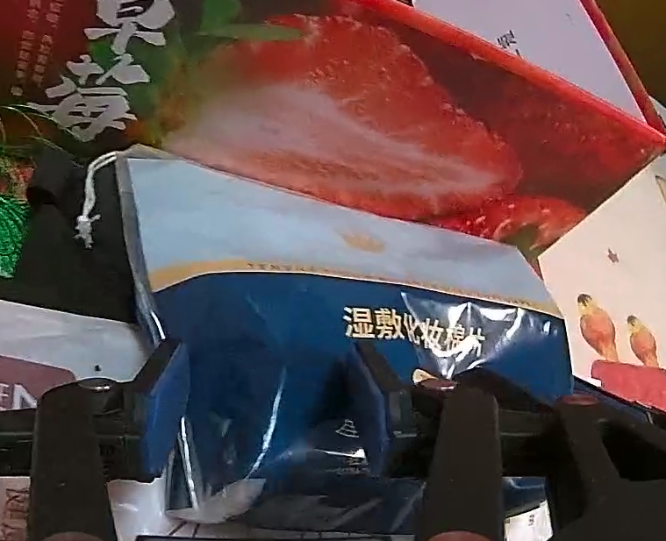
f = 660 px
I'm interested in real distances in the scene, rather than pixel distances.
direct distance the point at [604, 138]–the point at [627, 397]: 18.5 centimetres
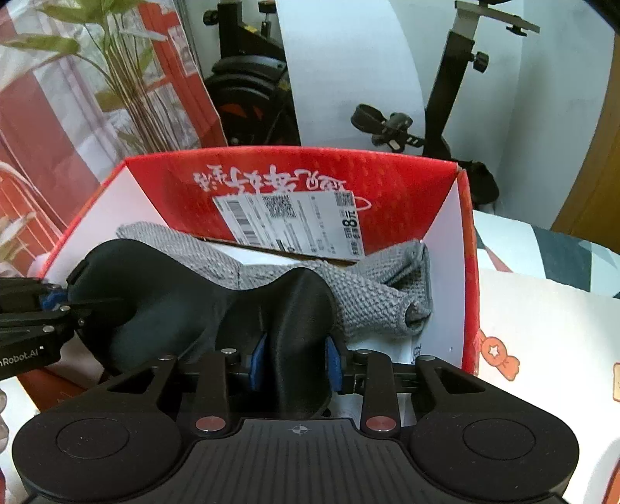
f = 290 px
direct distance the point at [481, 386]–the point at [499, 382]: 18.5 centimetres
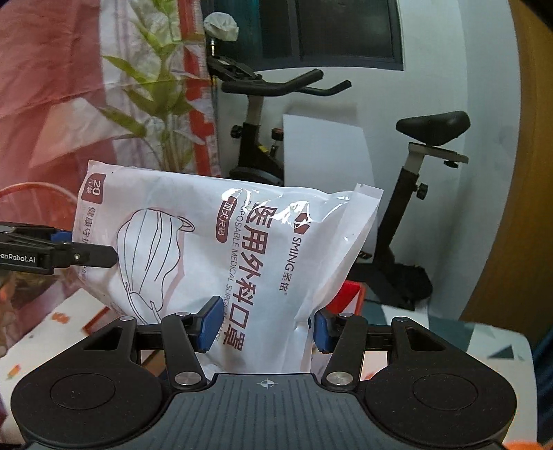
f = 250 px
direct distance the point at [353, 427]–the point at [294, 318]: 7.7 centimetres
